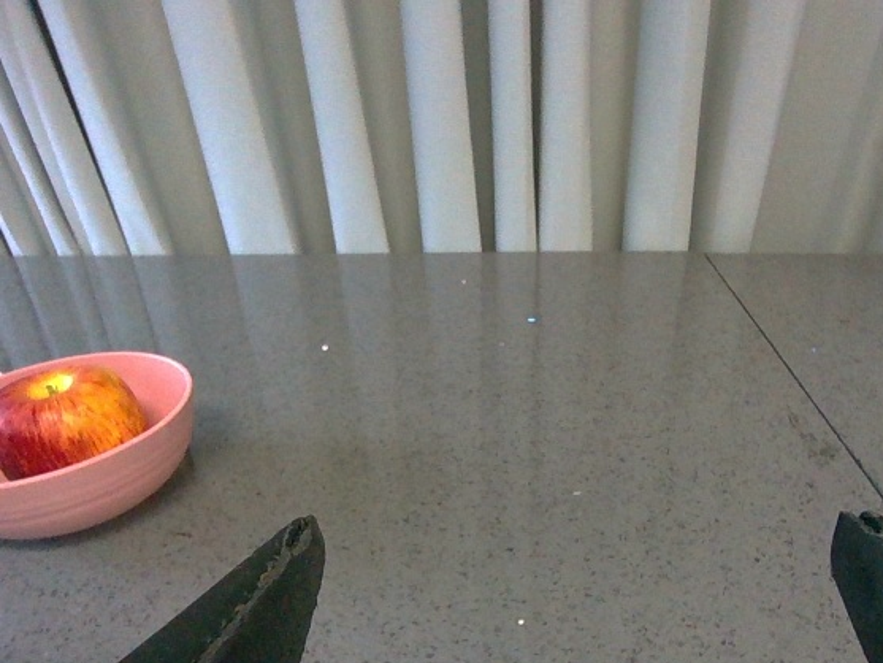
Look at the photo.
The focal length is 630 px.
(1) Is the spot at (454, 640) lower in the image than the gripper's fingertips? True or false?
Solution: true
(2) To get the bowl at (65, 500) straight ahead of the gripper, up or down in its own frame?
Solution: down
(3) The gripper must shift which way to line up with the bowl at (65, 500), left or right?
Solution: left
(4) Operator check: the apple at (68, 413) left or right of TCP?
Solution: left
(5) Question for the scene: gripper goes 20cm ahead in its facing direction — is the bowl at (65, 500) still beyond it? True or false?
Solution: false
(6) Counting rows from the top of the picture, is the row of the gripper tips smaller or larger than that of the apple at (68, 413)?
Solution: larger
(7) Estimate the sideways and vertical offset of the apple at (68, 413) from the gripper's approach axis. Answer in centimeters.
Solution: 23.5cm to the left / 10.3cm down
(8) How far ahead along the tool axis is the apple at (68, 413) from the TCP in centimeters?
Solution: 19.6cm
